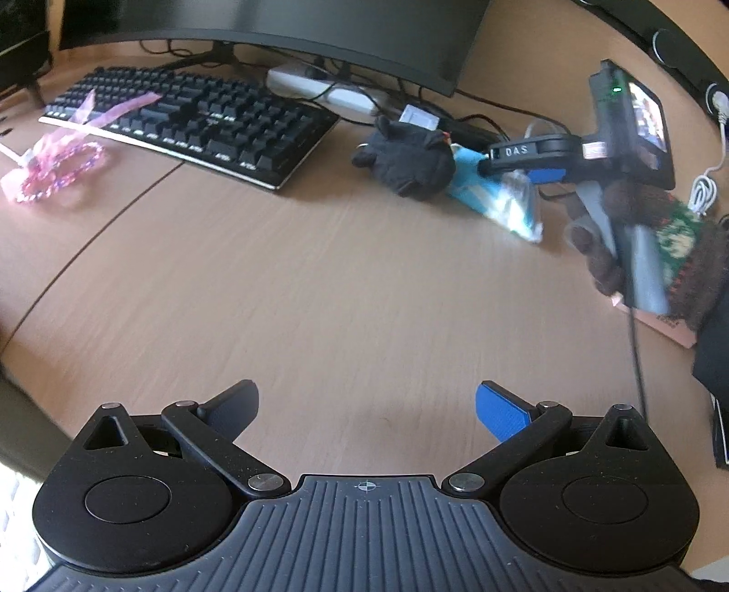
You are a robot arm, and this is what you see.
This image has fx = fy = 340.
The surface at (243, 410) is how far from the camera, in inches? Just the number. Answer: 4.5
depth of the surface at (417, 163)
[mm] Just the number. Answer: 290
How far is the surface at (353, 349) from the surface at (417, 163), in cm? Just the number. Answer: 18.1
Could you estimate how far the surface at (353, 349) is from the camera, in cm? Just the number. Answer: 21.6
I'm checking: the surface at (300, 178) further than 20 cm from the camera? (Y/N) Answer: Y
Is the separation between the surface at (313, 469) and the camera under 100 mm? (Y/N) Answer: N
